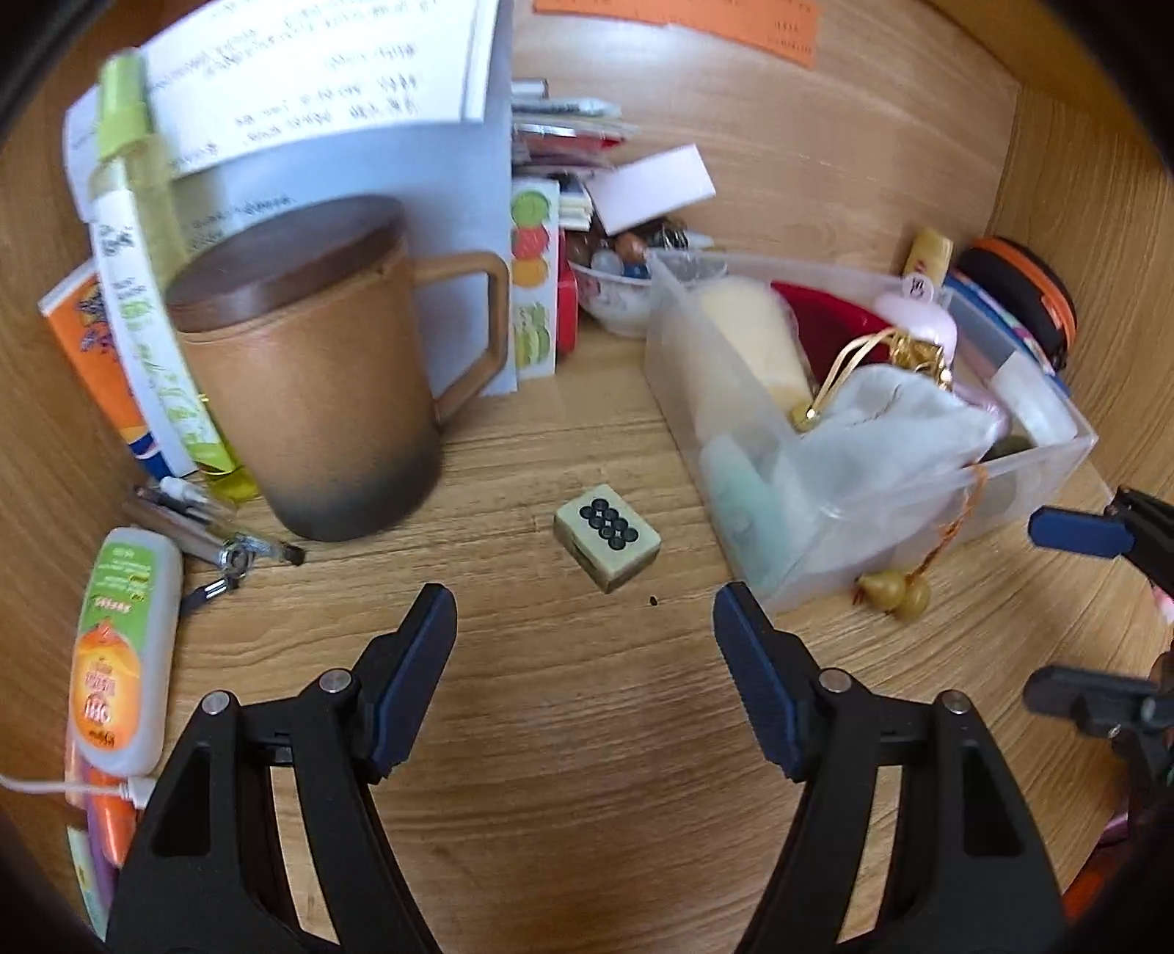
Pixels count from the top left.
How wide is the mahjong tile from the gripper's point of view?
(1) 2.7 inches
(2) 5.2 inches
(3) 1.4 inches
3
distance camera the white cloth
(1) 2.7 inches
(2) 5.1 inches
(3) 1.4 inches
(4) 0.7 inches
2
Out of the brown lidded mug and the mahjong tile, which is closer in?
(1) the mahjong tile
(2) the brown lidded mug
2
Quick check: how far is the brown lidded mug located at (324, 380) from the mahjong tile located at (608, 536)?
(1) 2.1 inches
(2) 4.3 inches
(3) 3.0 inches
(4) 6.0 inches
2
How far are the small bowl located at (608, 295) and the white cloth located at (895, 426) from each other?
(1) 6.5 inches
(2) 14.0 inches
1
